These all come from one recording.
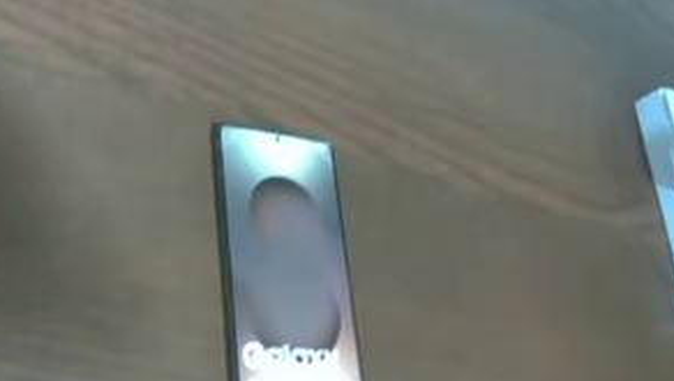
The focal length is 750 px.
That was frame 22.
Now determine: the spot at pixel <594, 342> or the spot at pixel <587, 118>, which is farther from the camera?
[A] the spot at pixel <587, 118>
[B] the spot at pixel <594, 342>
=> [A]
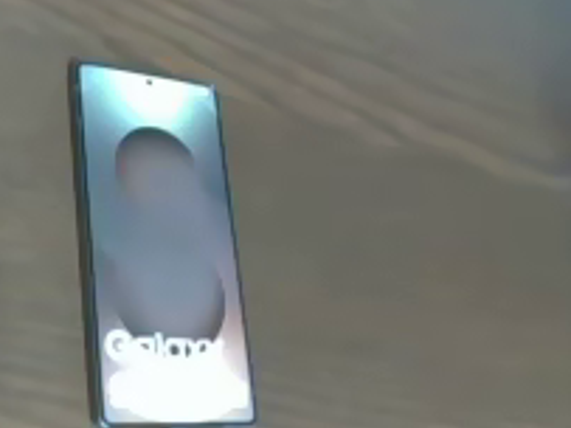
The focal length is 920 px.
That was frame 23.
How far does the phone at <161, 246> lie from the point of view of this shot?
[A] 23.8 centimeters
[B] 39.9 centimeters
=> [B]
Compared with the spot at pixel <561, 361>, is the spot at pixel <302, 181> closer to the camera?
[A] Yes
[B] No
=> [A]
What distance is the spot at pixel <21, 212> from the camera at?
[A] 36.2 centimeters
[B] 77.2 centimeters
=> [A]
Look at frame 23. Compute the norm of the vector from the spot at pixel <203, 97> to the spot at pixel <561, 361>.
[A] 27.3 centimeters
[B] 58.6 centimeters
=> [A]
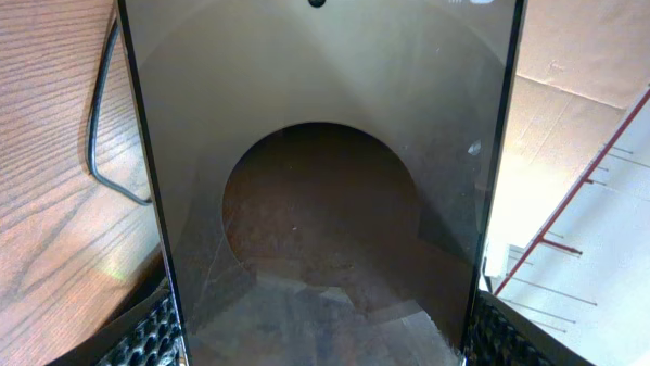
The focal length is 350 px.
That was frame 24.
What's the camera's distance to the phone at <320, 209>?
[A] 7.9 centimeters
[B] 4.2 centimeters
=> [A]
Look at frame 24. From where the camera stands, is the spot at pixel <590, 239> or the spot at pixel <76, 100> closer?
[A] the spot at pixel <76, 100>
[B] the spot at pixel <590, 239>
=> [A]
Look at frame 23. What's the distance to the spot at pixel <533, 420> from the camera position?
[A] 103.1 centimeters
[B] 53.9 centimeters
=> [B]
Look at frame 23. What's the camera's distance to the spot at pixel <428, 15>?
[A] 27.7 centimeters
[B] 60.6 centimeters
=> [B]
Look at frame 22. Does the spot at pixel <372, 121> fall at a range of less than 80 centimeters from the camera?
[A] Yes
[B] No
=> [A]
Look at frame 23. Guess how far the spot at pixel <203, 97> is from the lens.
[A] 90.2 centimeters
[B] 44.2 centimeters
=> [B]
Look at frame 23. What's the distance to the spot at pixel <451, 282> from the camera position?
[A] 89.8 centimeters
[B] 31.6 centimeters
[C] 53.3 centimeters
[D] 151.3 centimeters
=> [C]
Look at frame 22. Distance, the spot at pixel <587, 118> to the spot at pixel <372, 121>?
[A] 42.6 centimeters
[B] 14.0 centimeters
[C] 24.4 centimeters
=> [C]
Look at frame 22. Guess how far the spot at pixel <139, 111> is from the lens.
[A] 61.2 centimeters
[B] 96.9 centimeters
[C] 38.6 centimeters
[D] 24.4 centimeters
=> [C]
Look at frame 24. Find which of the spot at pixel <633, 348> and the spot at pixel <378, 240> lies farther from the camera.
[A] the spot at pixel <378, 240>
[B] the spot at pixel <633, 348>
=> [B]
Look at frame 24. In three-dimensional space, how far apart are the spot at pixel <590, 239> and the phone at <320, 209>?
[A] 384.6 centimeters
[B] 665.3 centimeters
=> [A]
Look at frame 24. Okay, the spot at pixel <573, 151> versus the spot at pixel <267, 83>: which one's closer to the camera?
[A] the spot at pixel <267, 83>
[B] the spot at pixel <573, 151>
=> [A]
